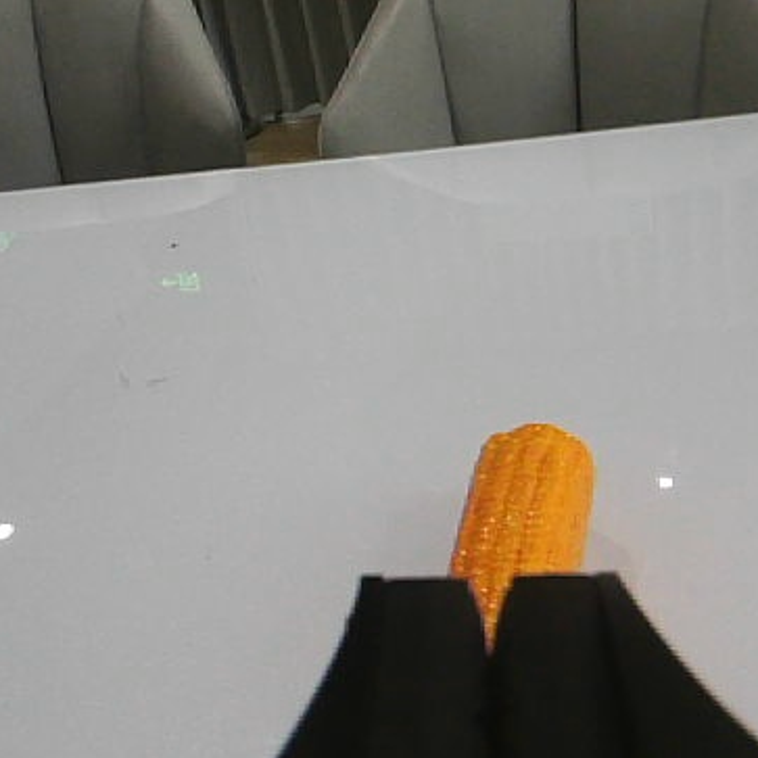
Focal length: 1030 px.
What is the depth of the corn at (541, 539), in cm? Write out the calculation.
Real span: about 4.5 cm
Opposite edges: (462, 522), (586, 550)
Apparent span = sqrt((586 - 462)^2 + (550 - 522)^2) = 127 px
Distance = focal length * real span / apparent span = 1030 * 4.5 / 127 = 36.5 cm
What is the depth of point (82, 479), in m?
0.486
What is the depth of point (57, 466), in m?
0.498
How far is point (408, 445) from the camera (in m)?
0.475
